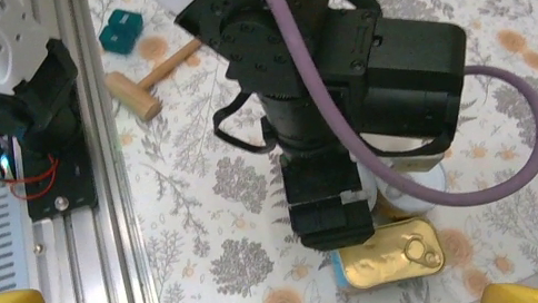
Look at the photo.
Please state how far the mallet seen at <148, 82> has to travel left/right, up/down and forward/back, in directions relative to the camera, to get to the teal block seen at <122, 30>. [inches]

left 1.6 in, then up 2.8 in, then forward 1.0 in

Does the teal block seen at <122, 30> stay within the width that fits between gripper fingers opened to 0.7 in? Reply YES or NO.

NO

